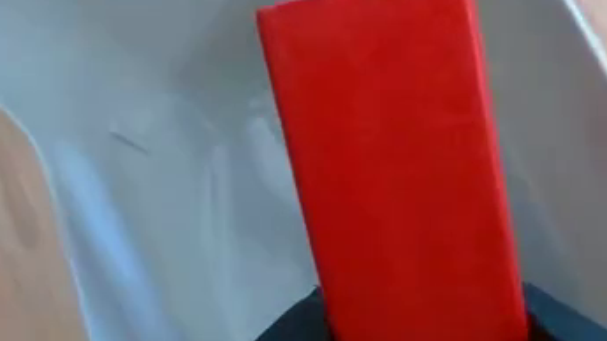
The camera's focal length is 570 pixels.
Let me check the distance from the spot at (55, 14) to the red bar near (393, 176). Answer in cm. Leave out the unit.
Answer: 14
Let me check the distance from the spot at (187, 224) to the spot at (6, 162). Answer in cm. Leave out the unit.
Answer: 9
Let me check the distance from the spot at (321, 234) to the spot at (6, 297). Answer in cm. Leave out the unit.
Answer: 19
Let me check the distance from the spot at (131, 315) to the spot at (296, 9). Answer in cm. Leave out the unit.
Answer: 12
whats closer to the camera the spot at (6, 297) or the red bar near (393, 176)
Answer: red bar near (393, 176)
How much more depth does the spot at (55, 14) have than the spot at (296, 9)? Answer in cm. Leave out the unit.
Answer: 10
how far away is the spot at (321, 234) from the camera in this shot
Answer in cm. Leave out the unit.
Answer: 8
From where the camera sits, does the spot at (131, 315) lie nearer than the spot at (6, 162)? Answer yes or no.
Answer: yes
